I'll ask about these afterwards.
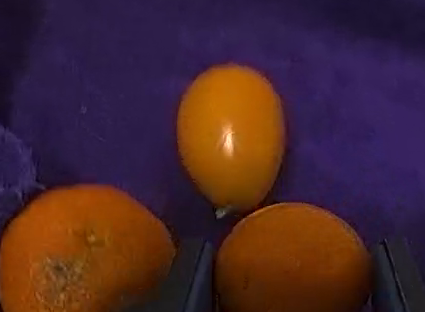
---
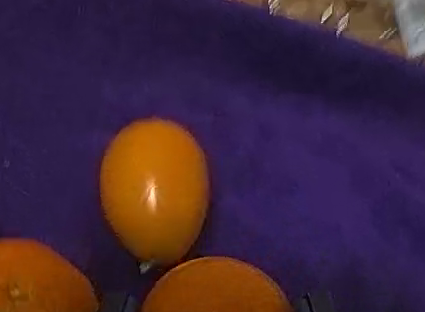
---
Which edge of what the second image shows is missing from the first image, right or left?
Right
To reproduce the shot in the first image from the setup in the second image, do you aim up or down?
Down
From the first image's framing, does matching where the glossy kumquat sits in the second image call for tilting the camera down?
No
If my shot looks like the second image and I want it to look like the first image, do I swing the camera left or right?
Left
